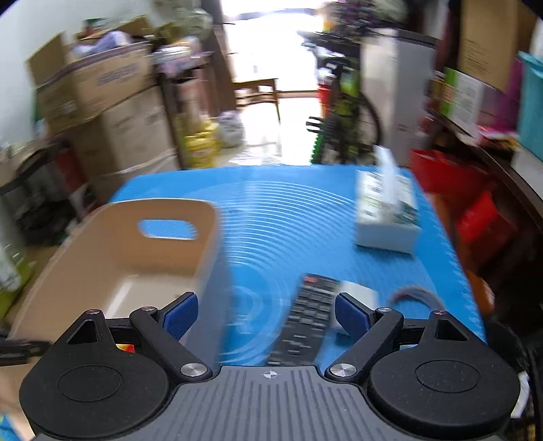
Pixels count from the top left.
depth diff the spot at pixel (247, 70) - the spot at pixel (164, 260) - 220 cm.
estimated depth of the spot at pixel (433, 178) - 82 cm.
camera-to-spot at pixel (222, 239) distance - 23 cm.
distance from camera to the spot at pixel (239, 308) - 30 cm.
the spot at pixel (444, 91) depth estimate - 73 cm.
estimated depth of the spot at pixel (387, 99) - 118 cm.
the spot at pixel (387, 99) distance from the spot at pixel (247, 70) - 204 cm.
